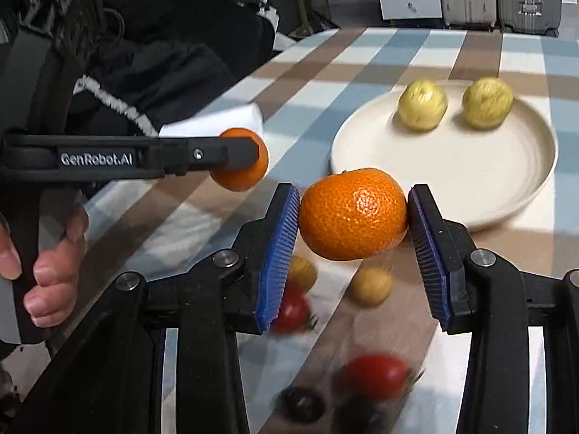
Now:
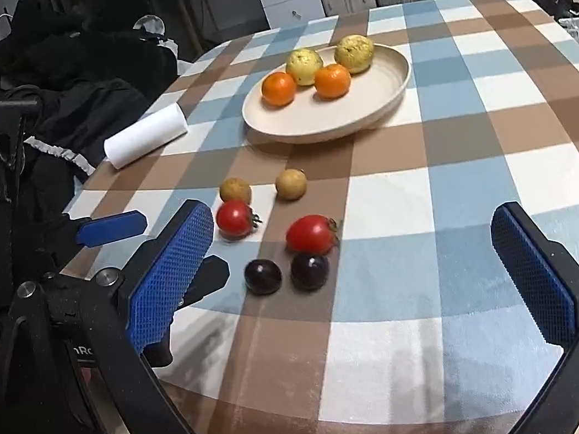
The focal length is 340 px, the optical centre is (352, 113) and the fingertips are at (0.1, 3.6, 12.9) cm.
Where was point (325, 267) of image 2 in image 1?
[384, 420]
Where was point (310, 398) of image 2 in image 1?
out of view
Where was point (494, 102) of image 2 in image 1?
out of view
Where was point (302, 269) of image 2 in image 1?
[354, 419]
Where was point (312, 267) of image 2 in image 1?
[368, 421]
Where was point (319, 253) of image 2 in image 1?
[383, 400]
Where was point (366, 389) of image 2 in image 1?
out of view
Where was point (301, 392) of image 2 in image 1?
out of view
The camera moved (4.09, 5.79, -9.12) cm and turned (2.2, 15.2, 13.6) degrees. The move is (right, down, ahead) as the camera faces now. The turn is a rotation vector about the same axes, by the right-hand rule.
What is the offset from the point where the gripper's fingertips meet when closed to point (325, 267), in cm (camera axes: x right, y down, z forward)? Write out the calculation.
Match in image 1: (384, 420)
Lens distortion: too large to triangulate
Depth by eye ≈ 20.6 cm
Right of the camera ≈ -1.8 cm
Down from the camera ≈ 10.1 cm
From the fingertips = (right, down, depth) − fingertips = (-1.8, 10.1, 20.6) − (0.1, 3.6, 12.9) = (-1.9, 6.5, 7.7) cm
Between the fingers? no
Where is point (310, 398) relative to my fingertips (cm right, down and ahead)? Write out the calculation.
Match in image 1: out of view, so can't triangulate
Depth by eye ≈ 14.3 cm
Right of the camera ≈ -2.4 cm
Down from the camera ≈ 16.5 cm
From the fingertips = (right, down, depth) − fingertips = (-2.4, 16.5, 14.3) − (0.1, 3.6, 12.9) = (-2.5, 12.9, 1.4) cm
Between the fingers? no
